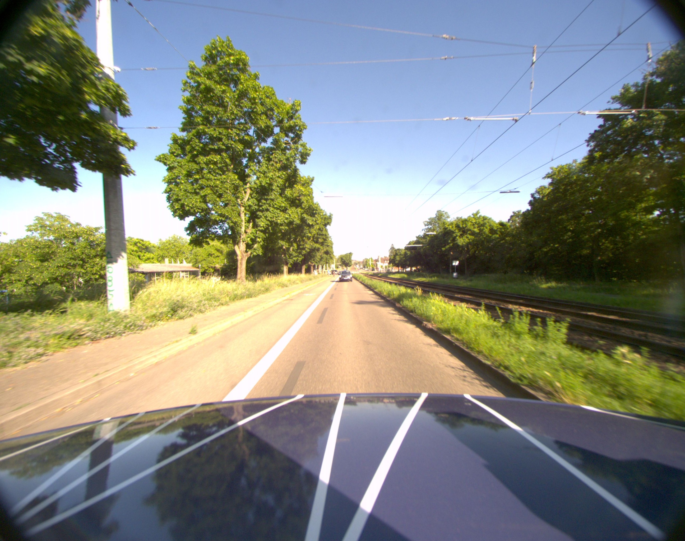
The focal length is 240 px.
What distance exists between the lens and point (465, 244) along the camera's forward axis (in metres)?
40.4

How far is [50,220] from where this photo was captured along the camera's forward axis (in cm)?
2622

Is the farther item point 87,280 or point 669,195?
point 87,280

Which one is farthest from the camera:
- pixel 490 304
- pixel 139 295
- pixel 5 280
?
pixel 5 280

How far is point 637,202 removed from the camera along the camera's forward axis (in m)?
16.0

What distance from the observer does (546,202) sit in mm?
23866

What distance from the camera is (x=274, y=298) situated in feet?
45.8

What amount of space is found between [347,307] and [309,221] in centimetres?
873

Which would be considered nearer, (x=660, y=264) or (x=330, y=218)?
(x=660, y=264)

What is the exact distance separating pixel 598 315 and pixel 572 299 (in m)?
2.62

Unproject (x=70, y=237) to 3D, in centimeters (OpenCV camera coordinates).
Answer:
(-2626, -343, 2313)

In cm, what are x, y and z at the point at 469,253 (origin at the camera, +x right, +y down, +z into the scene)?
(2598, -404, 4988)

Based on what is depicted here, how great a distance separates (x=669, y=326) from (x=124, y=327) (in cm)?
1414

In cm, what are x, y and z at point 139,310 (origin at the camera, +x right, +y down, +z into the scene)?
(-594, 109, 698)

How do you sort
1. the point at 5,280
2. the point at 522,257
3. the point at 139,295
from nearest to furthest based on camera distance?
the point at 139,295 → the point at 5,280 → the point at 522,257

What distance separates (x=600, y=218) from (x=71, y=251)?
46.8m

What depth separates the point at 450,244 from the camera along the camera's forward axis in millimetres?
46645

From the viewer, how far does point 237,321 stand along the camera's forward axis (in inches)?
313

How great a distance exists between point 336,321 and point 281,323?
1.80 meters

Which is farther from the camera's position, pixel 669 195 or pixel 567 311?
pixel 669 195

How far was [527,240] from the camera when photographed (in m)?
29.1

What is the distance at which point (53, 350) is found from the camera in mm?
4539

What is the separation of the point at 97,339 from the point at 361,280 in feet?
89.0
